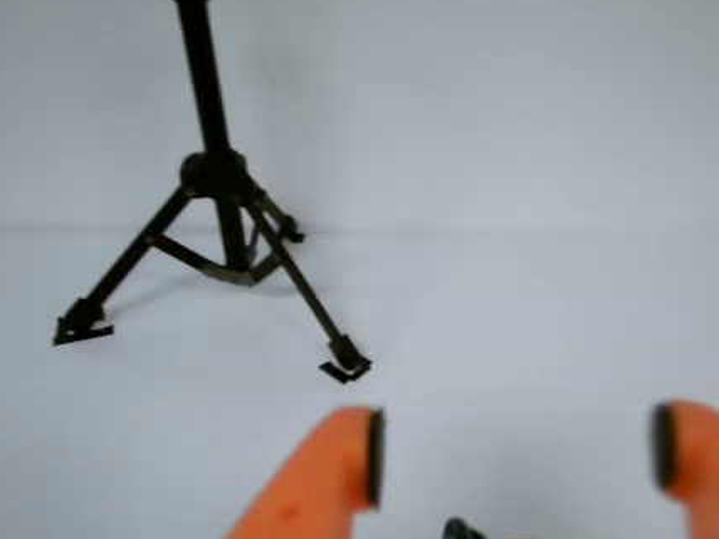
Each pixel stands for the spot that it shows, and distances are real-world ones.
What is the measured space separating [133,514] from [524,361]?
219 mm

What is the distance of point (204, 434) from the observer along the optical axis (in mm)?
305

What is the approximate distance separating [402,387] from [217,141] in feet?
0.561

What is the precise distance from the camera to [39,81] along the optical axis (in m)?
0.431

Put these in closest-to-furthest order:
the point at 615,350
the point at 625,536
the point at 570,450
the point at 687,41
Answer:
the point at 625,536 → the point at 570,450 → the point at 615,350 → the point at 687,41

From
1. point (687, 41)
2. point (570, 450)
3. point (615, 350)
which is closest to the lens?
point (570, 450)

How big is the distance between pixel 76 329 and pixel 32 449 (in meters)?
0.089

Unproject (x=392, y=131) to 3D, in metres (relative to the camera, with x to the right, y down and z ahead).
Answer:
(0.025, -0.105, 0.440)

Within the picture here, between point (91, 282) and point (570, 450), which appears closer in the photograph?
point (570, 450)

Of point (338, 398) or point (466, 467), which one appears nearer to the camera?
point (466, 467)

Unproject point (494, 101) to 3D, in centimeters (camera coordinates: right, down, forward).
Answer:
(10.2, -12.8, 42.8)

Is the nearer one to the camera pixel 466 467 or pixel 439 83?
pixel 466 467

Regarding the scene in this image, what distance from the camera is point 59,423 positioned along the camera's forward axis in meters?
0.315

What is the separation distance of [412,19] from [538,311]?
22.3 cm

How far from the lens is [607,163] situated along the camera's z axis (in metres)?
0.446

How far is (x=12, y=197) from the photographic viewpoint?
46.8cm

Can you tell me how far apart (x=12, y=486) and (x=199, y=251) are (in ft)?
0.686

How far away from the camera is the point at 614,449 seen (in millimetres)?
282

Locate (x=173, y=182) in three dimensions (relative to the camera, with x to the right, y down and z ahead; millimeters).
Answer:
(-137, -65, 458)

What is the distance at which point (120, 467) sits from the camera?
0.289 m

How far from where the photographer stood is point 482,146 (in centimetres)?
44.3

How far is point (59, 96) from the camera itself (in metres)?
0.435

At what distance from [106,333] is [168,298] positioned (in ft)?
0.148
